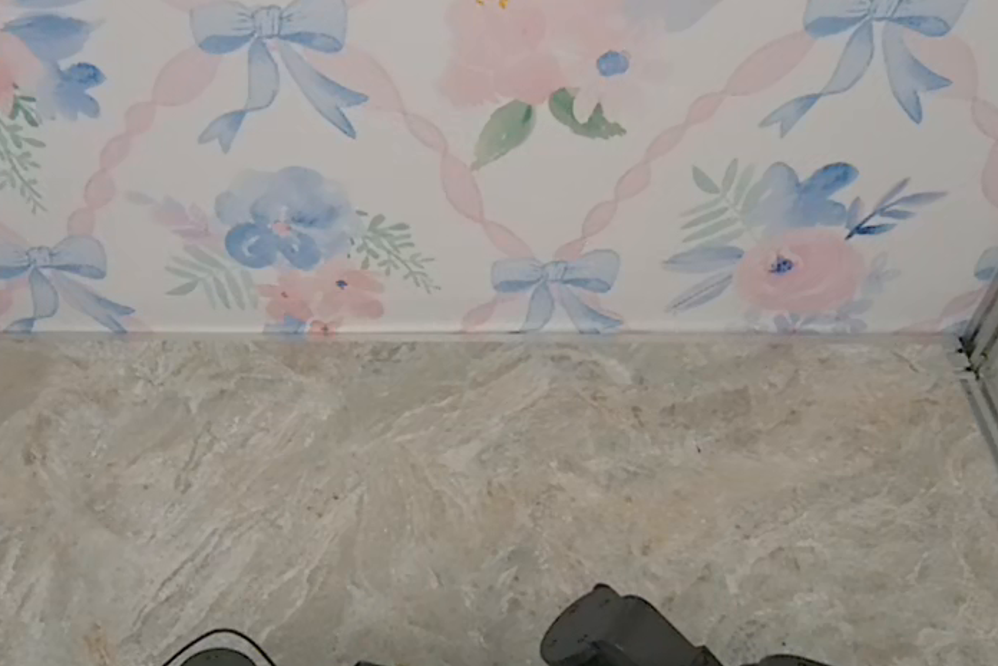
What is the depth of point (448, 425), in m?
1.161
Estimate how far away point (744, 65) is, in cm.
101.6
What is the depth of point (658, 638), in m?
0.581
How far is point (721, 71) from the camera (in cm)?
101.5
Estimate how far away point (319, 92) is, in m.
1.033
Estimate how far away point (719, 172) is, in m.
1.106
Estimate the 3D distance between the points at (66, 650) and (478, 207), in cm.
60.8
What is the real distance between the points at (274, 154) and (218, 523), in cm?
37.5
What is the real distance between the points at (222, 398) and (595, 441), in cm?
41.0
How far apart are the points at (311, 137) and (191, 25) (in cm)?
15.5
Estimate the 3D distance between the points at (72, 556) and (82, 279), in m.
0.336
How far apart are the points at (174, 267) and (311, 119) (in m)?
0.251
